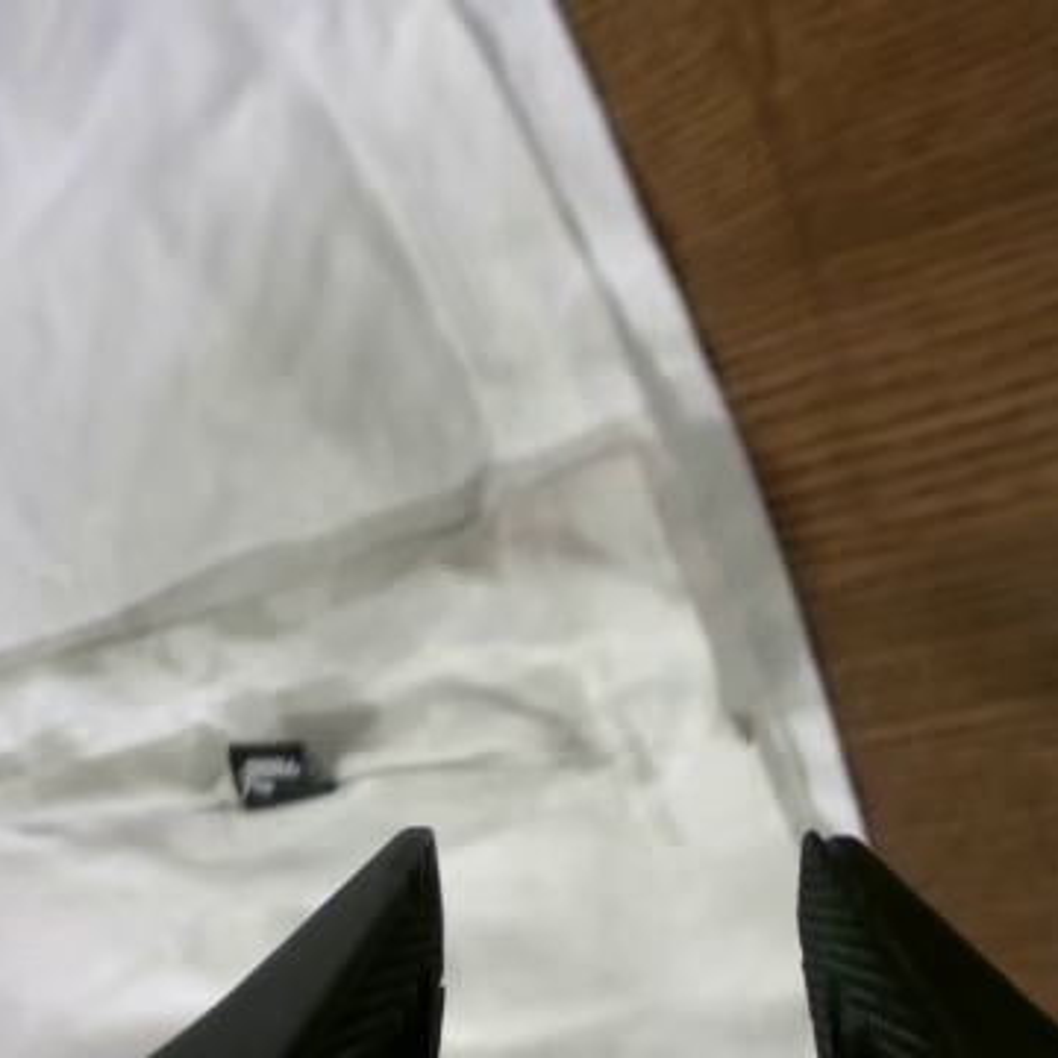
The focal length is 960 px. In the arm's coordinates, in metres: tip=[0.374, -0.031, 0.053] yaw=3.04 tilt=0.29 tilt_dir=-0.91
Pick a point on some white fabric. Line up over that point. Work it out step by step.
White fabric: at (224, 442)
Going straight down, the gripper lands at: (723, 656)
Error right in the image ≈ -0.090 m
Error up in the image ≈ 0.032 m
Image right, in the arm's axes = (cos(yaw), sin(yaw)) = (cos(3.04), sin(3.04)) = (-0.995, 0.101)
Image up, in the arm's axes = (-sin(yaw), cos(yaw)) = (-0.101, -0.995)
Move = error right × image right + error up × image up = -0.090 × (-0.995, 0.101) + 0.032 × (-0.101, -0.995) = (0.086, -0.041) m
New position = tip + move = (0.374, -0.031) + (0.086, -0.041) = (0.460, -0.072) m
Length of the move = √(0.086² + (-0.041)²) = 0.095 m
Lined up before moving (within 0.02 m)? 0.095 ≥ 0.02, so no
